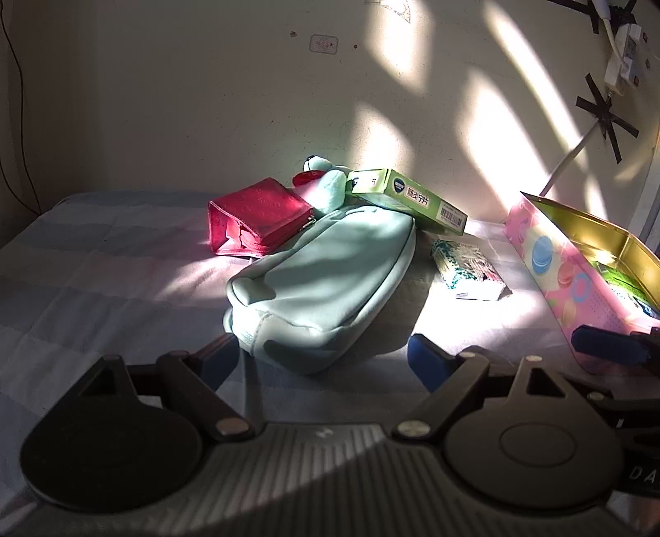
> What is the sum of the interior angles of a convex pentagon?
The interior angles of a convex pentagon sum to 540 degrees.
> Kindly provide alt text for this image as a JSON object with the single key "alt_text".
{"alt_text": "A dark gripper in front of assorted pouches, packets and boxes on a pale cloth, with patches of sunlight on the wall behind."}
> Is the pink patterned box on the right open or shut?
The pink patterned box is open.
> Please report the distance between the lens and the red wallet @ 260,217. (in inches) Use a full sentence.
The image puts the red wallet @ 260,217 at a depth of 10.8 inches.
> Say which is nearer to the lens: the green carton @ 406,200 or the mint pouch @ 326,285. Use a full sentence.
Comparing the green carton @ 406,200 and the mint pouch @ 326,285, the smaller distance from the camera belongs to the mint pouch.
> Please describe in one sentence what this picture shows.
The picture shows several small items, including pouches, packets and boxes, resting on a pale cloth-covered surface against a sunlit wall, with a dark gripper in the foreground.
